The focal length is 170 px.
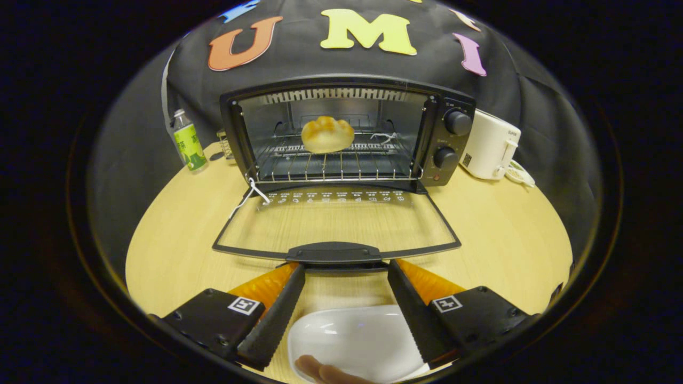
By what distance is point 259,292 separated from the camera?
8.6cm

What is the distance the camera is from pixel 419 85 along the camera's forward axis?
0.14 meters

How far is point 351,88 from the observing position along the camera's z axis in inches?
6.07

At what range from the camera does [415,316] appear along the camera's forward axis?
0.229 feet

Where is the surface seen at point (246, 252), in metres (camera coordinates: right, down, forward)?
(-0.096, 0.059, 0.142)

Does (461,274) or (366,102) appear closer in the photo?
(461,274)

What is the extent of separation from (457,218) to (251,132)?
1.090 ft

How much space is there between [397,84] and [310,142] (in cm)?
14.0

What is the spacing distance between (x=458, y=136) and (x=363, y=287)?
0.796 feet

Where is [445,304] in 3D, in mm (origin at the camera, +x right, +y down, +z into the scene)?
(50, 61, 61)

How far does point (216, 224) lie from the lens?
0.21 meters

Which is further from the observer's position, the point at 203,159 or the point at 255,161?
the point at 203,159

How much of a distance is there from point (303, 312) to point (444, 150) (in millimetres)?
275

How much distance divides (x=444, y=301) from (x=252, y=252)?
0.16m

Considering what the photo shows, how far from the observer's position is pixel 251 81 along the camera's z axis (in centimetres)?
37.7

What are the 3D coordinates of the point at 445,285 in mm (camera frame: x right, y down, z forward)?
(66, 66, 88)

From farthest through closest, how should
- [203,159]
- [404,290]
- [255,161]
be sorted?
1. [203,159]
2. [255,161]
3. [404,290]

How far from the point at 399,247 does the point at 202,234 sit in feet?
0.93

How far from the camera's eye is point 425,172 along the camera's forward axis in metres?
0.23

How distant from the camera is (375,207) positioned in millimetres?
247

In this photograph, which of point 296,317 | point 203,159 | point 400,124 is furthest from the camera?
point 203,159

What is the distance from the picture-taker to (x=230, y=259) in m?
0.17

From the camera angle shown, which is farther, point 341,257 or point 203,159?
point 203,159
